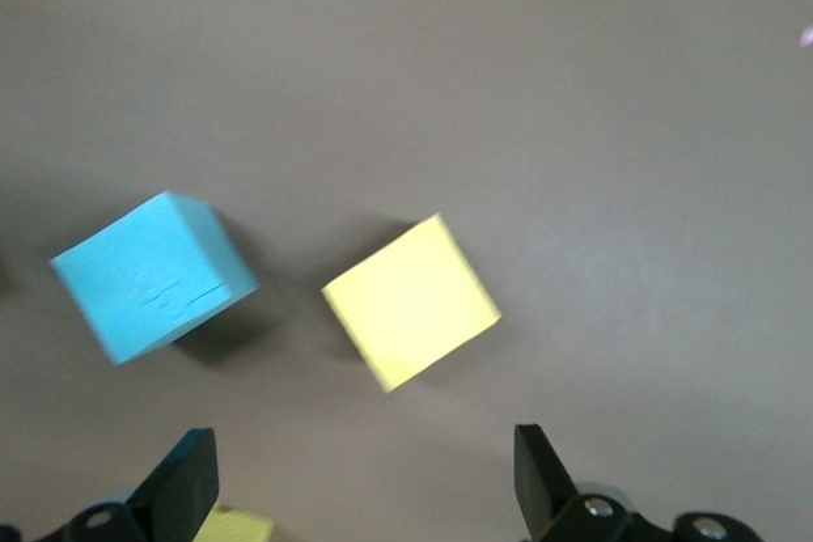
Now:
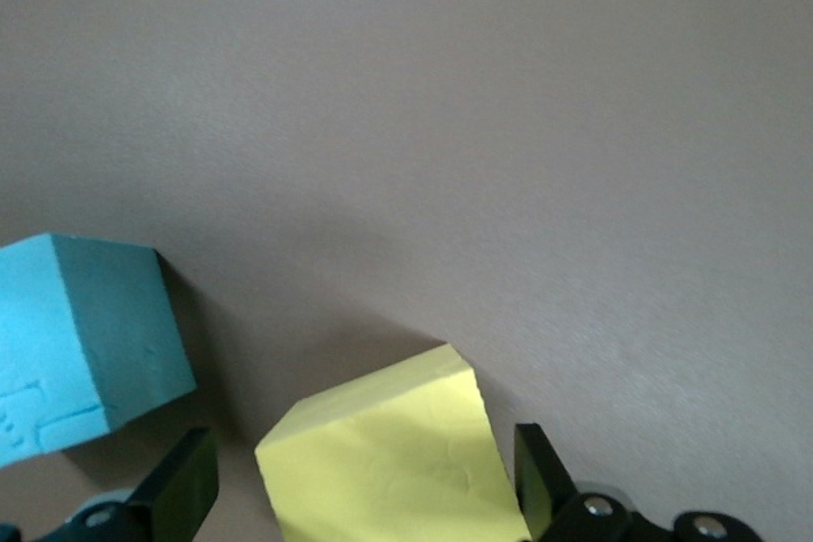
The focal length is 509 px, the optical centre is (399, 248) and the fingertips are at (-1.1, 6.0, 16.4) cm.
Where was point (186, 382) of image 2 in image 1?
[255, 282]
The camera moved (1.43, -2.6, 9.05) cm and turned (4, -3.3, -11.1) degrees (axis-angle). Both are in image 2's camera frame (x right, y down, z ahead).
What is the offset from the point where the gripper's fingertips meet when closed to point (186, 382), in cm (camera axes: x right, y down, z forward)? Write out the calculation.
Same point in image 1: (255, 282)
Lens distortion: small
Without the rotation = (255, 282) rotated by (-4, 3.3, 11.1) degrees = (278, 292)
Shift in x = 278 - 186 = 92 px
Pixels from centre = 278 - 399 = -121 px
Depth = (focal length * move right - pixels from centre * move ahead) / shift = (509 * 1.43 - (-121) * 9.05) / 92 = (727.87 - (-1095.05)) / 92 = 1822.92 / 92 = 19.8 cm
Right of the camera = (x - centre x) * depth / focal length = (186 - 399) * 19.8 / 509 = -8.3 cm
Down from the camera = (y - centre y) * depth / focal length = (382 - 248) * 19.8 / 509 = 5.2 cm
Offset = (right, down, depth) - fingertips = (-8.3, 5.2, 19.8) - (-1.1, 6.0, 16.4) = (-7.2, -0.8, 3.4) cm
Between the fingers? no
